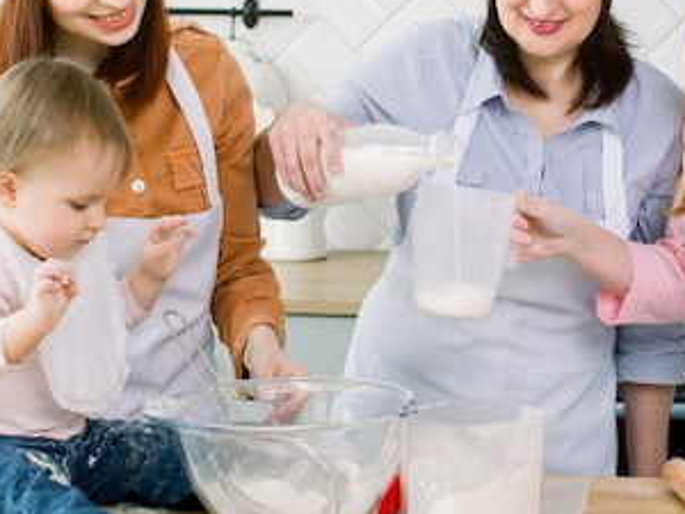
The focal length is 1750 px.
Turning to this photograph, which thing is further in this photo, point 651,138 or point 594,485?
point 651,138

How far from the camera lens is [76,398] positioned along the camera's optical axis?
1785 mm

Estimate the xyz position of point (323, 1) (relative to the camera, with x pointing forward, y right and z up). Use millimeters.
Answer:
(3709, -41, 544)

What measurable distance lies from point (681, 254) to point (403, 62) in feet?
1.45

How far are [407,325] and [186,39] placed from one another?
476mm

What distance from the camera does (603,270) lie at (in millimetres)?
2112

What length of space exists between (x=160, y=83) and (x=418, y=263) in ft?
1.22

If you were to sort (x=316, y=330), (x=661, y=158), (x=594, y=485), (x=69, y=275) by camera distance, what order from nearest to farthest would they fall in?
(x=69, y=275) → (x=594, y=485) → (x=661, y=158) → (x=316, y=330)

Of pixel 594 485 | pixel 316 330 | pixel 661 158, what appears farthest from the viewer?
pixel 316 330

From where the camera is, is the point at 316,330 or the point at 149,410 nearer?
the point at 149,410

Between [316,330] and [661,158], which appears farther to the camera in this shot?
[316,330]

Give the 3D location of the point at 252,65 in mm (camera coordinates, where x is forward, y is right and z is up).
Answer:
(3688, -190, 404)

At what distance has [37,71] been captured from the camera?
5.60 ft

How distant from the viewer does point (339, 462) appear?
165cm

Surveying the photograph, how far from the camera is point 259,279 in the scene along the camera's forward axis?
2.17 meters

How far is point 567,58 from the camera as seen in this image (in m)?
2.25

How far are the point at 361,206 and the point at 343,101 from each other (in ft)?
4.82

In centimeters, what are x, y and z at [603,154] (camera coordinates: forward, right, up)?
(222, 33, 13)

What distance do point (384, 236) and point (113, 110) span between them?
206 centimetres

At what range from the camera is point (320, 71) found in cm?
373

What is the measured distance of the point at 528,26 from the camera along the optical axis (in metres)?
2.09

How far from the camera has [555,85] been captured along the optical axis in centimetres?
226

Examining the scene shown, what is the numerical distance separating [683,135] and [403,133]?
464 millimetres
